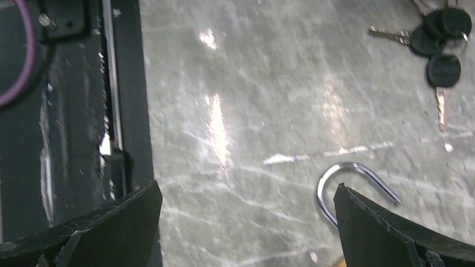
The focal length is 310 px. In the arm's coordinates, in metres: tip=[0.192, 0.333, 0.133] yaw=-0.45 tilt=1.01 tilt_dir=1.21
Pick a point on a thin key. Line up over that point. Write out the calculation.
Thin key: pixel (456, 23)
Where the gripper would land: (271, 194)
Gap right in the picture ≈ 0.152 m
Gap up in the picture ≈ 0.136 m
Picture right, in the arm's axes = (cos(yaw), sin(yaw)) = (cos(-0.45), sin(-0.45)) = (0.900, -0.435)
Picture up, in the arm's axes = (-sin(yaw), cos(yaw)) = (0.435, 0.900)
Move = gap right × picture right + gap up × picture up = 0.152 × (0.900, -0.435) + 0.136 × (0.435, 0.900) = (0.196, 0.056) m
Goal = tip + move = (0.192, 0.333) + (0.196, 0.056) = (0.388, 0.389) m
Distance to move = √(0.196² + 0.056²) = 0.204 m
Lined up before moving (within 0.02 m)? 0.204 ≥ 0.02, so no
